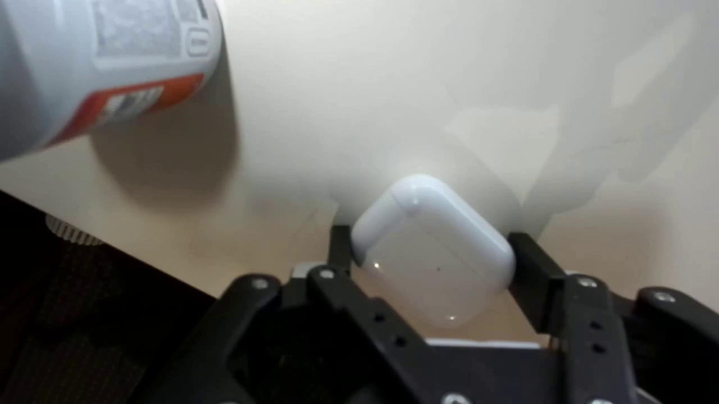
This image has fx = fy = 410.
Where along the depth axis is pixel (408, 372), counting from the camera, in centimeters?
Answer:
7.5 cm.
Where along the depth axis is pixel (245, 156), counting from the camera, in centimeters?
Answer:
15.1 cm.
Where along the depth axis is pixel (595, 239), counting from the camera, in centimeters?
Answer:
16.6 cm.
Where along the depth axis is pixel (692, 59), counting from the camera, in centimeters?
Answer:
14.2 cm.
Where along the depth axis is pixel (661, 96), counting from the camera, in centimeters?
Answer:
14.7 cm.
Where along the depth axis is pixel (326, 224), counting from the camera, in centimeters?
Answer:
16.1 cm.
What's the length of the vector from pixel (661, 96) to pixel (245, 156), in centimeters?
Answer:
15.1 cm.
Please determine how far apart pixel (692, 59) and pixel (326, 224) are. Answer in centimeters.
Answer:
14.1 cm.
